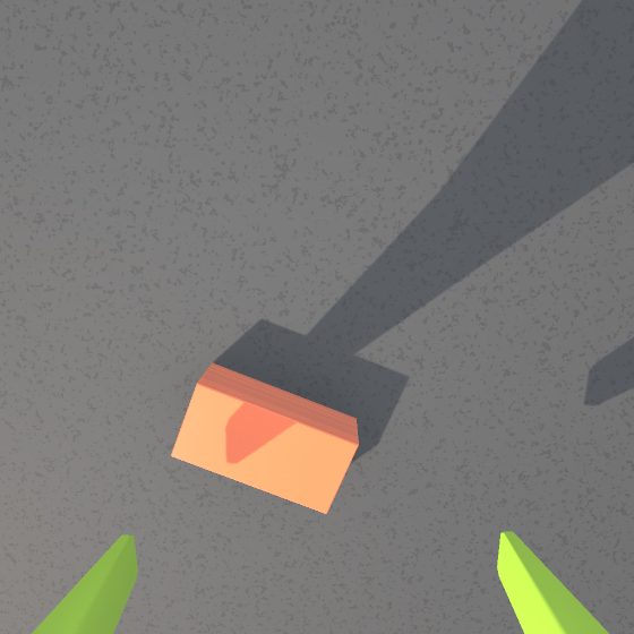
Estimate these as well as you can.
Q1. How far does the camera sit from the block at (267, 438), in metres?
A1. Somewhere near 0.131 metres.

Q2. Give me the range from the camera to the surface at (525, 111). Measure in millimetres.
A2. I'd say 126 millimetres.

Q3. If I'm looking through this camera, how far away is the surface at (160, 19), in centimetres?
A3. I'd say 12.4 centimetres.

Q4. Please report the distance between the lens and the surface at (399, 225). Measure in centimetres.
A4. Approximately 13.3 centimetres.

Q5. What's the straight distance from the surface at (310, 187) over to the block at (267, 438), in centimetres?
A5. Close to 6.8 centimetres.

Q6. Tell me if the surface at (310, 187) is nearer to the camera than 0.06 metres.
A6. No

